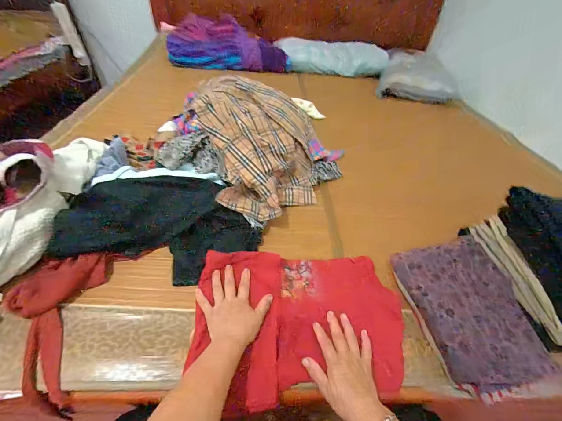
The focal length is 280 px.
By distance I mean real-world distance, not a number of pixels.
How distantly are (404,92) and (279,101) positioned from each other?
0.976m

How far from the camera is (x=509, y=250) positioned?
0.596 metres

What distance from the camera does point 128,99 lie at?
1.088 meters

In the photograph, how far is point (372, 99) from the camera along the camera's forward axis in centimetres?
154.1

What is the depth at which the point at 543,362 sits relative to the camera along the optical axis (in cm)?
43.9

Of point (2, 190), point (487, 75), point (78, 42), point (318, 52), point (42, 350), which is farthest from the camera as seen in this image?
point (78, 42)

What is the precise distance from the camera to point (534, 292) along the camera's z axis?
21.47 inches

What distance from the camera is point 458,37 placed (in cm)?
128.0

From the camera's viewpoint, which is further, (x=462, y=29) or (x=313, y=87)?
(x=313, y=87)

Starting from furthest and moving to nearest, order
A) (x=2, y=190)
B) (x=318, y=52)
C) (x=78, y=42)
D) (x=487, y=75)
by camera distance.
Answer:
1. (x=78, y=42)
2. (x=318, y=52)
3. (x=487, y=75)
4. (x=2, y=190)

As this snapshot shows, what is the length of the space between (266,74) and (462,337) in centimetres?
170.6

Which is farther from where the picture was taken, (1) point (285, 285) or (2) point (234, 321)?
(1) point (285, 285)

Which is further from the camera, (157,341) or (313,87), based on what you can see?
(313,87)

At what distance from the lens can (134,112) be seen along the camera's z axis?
3.625 feet

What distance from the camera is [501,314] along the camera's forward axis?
0.499 meters

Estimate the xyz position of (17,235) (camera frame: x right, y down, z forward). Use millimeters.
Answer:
(-478, 45, 501)

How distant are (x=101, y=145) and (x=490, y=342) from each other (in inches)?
39.65

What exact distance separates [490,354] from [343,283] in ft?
0.857

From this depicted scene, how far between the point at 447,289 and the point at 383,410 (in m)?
0.269

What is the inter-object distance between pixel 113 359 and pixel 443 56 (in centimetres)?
178.6

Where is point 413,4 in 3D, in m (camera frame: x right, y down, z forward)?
(0.733, -1.144, 1.531)

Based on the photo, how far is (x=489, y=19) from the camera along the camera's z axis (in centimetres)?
108.7

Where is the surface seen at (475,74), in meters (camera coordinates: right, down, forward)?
(0.872, -0.614, 1.242)
